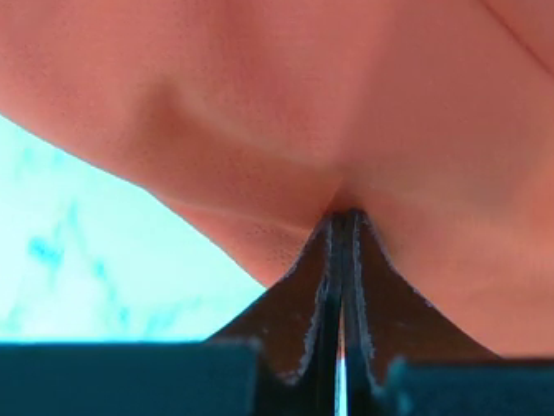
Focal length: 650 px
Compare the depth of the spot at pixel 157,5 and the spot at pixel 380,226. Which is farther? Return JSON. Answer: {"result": "spot at pixel 380,226"}
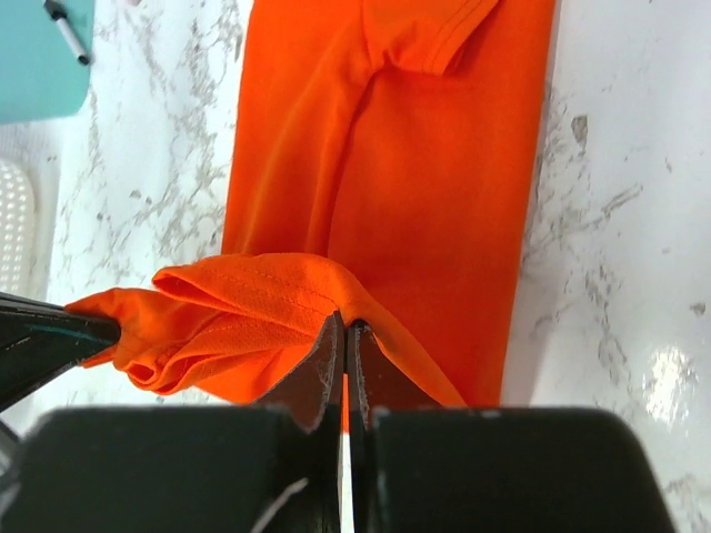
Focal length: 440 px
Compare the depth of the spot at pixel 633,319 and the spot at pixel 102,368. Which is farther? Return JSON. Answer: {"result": "spot at pixel 102,368"}
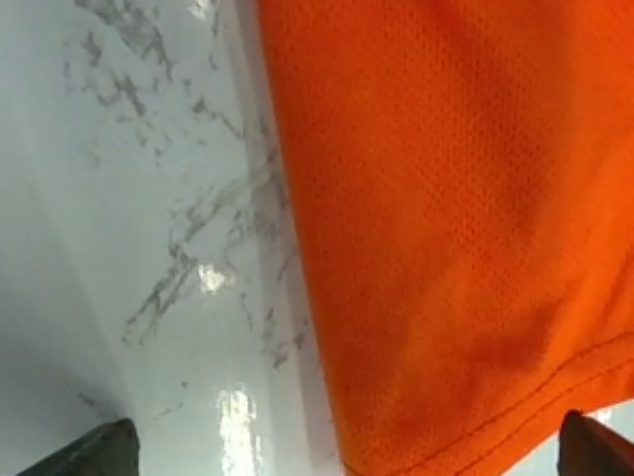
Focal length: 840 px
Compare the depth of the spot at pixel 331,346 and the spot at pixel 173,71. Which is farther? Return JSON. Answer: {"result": "spot at pixel 331,346"}
